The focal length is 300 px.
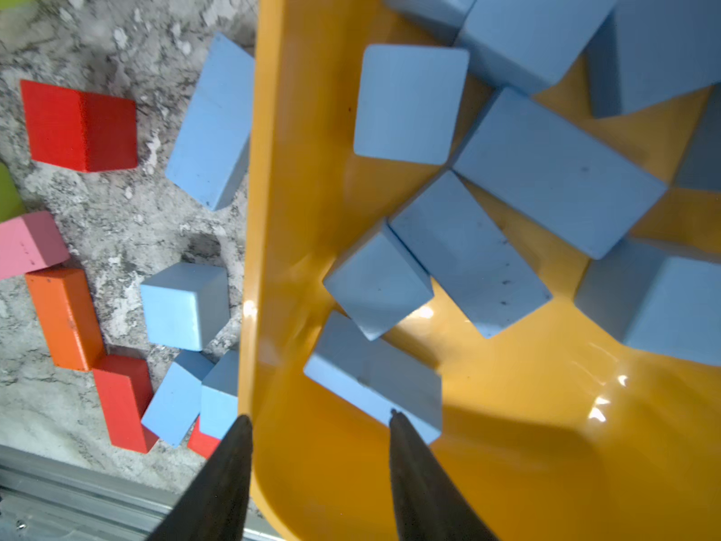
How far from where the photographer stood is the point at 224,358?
16.5 centimetres

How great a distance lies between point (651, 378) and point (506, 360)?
0.181 feet

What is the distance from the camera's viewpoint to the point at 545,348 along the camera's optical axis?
146 millimetres

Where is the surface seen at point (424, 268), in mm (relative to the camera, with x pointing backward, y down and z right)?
(-125, -1, 25)

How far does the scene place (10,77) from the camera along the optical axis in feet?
0.43

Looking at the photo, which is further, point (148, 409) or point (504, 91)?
point (148, 409)

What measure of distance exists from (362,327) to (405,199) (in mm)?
53

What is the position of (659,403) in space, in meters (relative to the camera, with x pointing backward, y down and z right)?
(-0.145, 0.052, 0.123)

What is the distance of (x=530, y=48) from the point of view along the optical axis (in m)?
0.09

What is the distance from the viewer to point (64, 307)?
0.16 metres

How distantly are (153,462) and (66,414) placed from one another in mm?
79

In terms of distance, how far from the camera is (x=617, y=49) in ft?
0.32

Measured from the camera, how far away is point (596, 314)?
4.98 inches

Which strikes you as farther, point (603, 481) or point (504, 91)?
point (603, 481)

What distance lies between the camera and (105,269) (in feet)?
0.54

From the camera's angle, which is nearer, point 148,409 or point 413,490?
point 413,490

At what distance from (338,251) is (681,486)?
0.521 feet
